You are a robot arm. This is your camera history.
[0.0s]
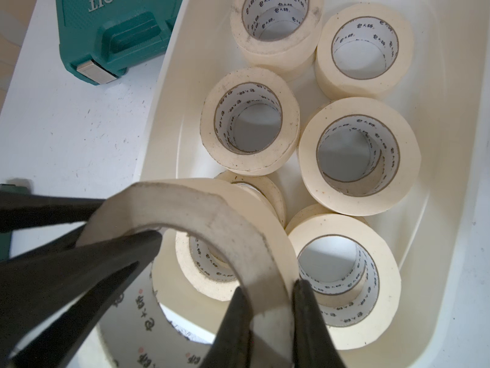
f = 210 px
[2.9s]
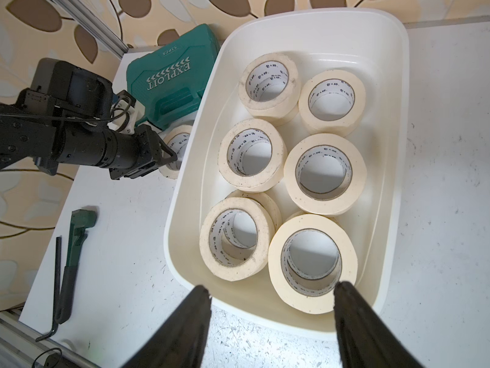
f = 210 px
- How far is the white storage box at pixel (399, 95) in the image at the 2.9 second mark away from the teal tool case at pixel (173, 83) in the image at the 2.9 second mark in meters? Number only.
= 0.446
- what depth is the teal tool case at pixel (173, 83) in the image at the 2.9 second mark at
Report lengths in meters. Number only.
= 0.484
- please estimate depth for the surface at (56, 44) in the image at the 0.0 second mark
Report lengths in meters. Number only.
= 0.433
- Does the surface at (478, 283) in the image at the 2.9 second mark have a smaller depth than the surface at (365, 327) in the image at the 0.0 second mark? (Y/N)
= N
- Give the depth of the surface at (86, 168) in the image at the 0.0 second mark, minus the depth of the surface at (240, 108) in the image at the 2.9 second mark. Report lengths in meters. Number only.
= -0.065
